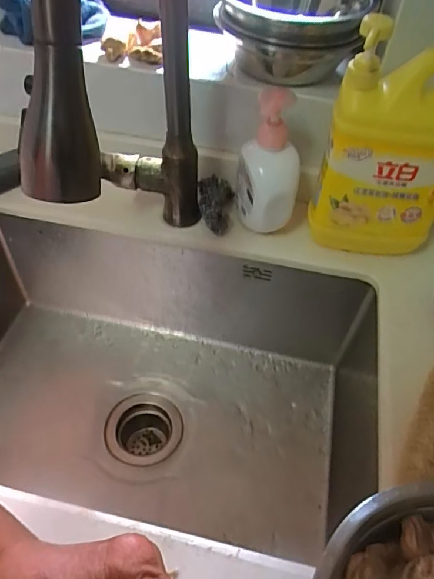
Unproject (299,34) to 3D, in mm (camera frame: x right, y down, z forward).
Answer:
(90, -279, 505)

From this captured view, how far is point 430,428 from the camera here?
394 mm

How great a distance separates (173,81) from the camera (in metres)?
0.484

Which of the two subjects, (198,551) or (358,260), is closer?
(198,551)

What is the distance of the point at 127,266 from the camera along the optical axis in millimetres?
671

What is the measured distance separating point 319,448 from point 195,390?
19.6 cm

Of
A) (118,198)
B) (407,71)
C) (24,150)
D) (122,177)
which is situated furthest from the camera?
(118,198)

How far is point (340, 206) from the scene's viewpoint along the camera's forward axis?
533 millimetres

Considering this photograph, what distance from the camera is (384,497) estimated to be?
329mm

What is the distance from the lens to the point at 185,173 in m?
0.550

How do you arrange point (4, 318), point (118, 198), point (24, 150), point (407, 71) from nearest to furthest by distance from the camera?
point (24, 150)
point (407, 71)
point (118, 198)
point (4, 318)

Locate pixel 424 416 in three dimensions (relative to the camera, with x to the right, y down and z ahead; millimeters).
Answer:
(183, 112, 407)

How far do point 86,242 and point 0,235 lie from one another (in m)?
0.129

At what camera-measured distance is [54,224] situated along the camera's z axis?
632mm

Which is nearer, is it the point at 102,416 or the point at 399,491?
the point at 399,491

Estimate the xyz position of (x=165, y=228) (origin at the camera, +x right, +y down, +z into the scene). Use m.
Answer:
(-0.069, -0.082, 0.616)

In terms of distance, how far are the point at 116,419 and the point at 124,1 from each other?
23.58 inches

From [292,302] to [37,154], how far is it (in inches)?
18.35

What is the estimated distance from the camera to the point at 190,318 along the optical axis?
2.317 feet

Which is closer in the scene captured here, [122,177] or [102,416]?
[122,177]

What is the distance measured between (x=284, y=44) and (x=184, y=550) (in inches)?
20.26

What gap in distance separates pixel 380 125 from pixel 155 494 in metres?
0.515

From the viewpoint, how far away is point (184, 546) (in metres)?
0.365
